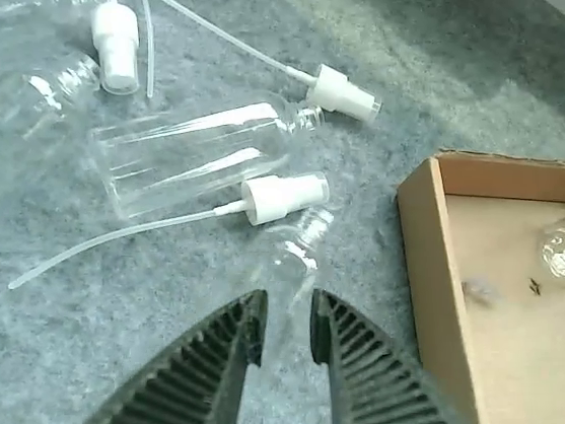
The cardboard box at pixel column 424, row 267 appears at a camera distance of 22.4 cm.
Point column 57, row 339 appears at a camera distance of 19.5 cm.
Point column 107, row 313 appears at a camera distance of 20.4 cm.
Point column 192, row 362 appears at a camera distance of 9.2 cm.
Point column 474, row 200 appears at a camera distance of 27.1 cm.
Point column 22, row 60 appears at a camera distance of 23.8 cm.
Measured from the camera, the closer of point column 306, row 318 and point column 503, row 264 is point column 306, row 318.
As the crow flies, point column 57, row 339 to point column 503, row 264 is 23.1 cm.
